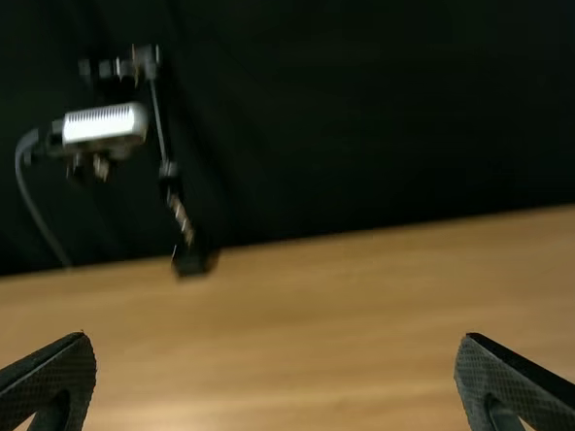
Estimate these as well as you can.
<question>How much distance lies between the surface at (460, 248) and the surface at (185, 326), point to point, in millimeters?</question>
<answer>Looks like 389 millimeters.</answer>
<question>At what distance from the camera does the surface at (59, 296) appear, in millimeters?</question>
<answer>It's roughly 572 millimeters from the lens.</answer>
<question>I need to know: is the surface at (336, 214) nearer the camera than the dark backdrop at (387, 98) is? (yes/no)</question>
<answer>no</answer>
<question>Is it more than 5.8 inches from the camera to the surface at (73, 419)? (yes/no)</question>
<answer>no</answer>
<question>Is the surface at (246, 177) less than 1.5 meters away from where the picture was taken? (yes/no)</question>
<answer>yes</answer>
